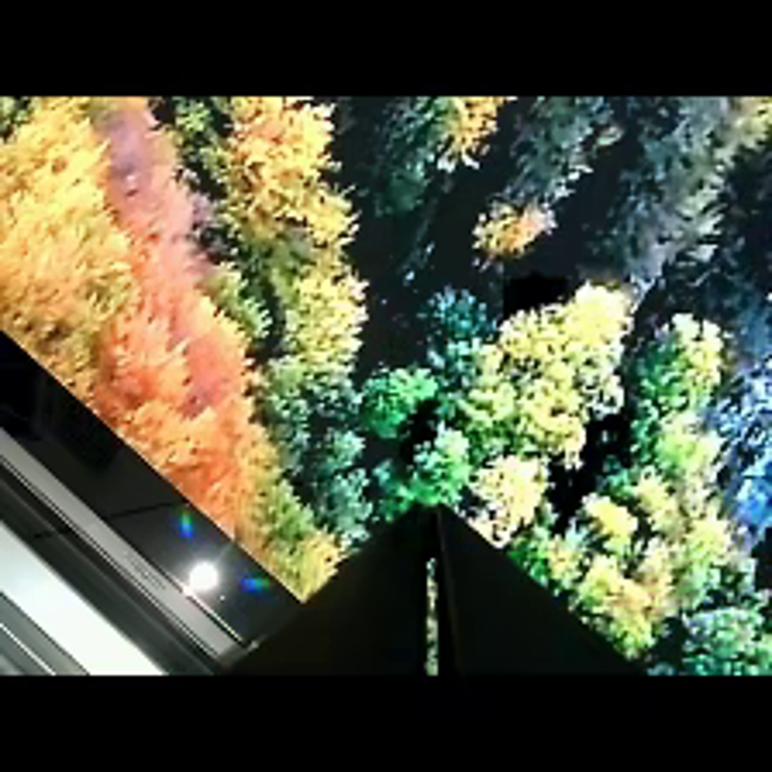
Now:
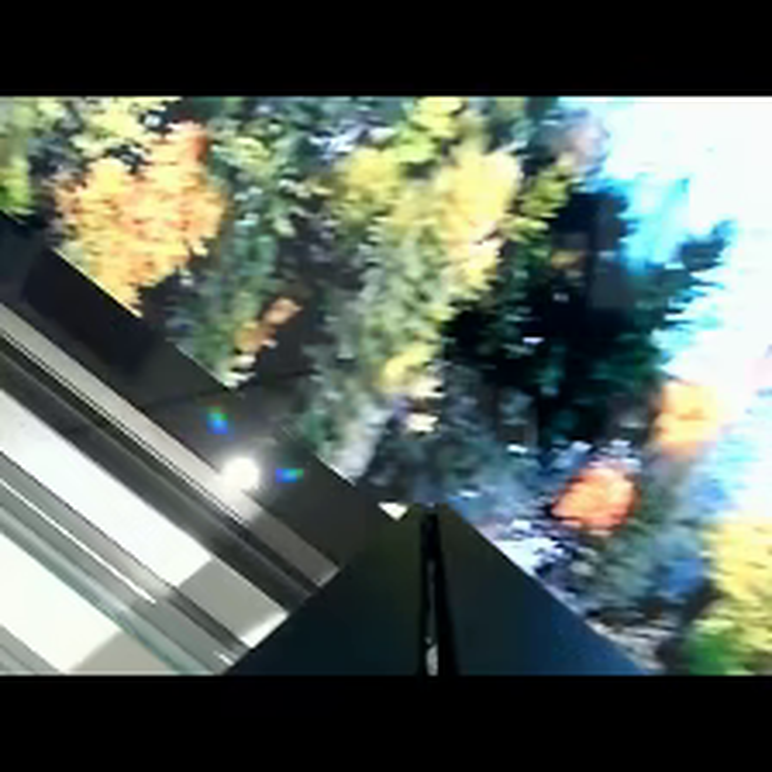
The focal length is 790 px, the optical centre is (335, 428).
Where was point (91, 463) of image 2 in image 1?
[49, 570]
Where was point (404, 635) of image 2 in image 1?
on the gripper
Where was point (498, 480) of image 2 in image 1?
hidden
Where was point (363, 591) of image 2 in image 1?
on the gripper
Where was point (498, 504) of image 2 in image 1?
hidden
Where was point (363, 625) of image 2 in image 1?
on the gripper
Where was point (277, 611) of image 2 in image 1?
hidden
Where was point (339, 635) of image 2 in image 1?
on the gripper
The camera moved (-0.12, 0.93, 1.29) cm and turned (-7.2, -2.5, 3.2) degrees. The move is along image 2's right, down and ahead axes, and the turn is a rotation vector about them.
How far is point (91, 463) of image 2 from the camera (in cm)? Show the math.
In image 1: (49, 570)
Lens distortion: small
With the camera's turn undone = (49, 570) rotated by (7.2, 2.5, -3.2) degrees = (97, 482)
Disparity in y = 482 - 463 = 19 px
Pixels from centre = 482 - 428 = 54 px
Depth = (focal length * move down - pixels from centre * move ahead) / disparity = (790 * 0.93 - 54 * 1.29) / 19 = (734.7 - 69.66) / 19 = 665.04 / 19 = 35.0 cm
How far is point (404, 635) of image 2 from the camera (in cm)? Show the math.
In image 1: it moves with the camera, so can't triangulate
Depth by eye ~ 10.8 cm
